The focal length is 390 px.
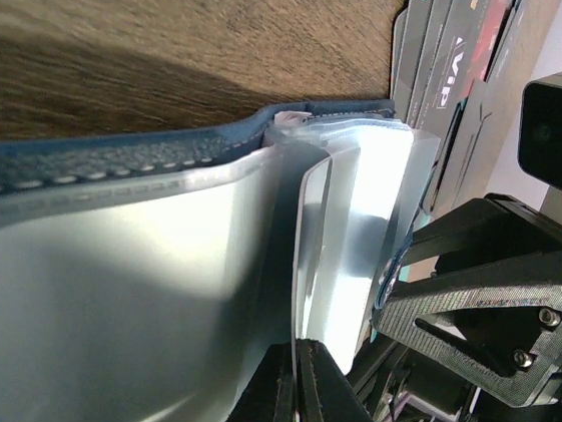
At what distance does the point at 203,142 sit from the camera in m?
0.069

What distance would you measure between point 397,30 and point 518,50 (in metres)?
0.321

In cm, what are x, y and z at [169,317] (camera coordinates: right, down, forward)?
(-2.0, 1.9, 7.1)

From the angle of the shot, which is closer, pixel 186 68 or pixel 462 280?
pixel 186 68

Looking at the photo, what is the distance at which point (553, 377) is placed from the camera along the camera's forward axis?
151 mm

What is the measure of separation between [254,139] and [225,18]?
0.076 feet

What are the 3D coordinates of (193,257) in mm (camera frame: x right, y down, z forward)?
(-16, 8, 71)

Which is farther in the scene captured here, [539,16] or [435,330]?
[539,16]

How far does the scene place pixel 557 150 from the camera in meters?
0.156

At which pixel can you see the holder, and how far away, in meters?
(120, 157), 0.057 meters

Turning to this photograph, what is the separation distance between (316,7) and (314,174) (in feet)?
0.118

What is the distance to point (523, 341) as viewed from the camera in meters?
0.148

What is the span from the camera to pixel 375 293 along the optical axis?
142 mm

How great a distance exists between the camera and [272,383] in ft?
0.226

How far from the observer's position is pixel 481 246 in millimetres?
180

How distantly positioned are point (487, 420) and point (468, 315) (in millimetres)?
246

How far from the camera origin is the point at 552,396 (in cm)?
15.7

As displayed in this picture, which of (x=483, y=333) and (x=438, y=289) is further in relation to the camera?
(x=483, y=333)
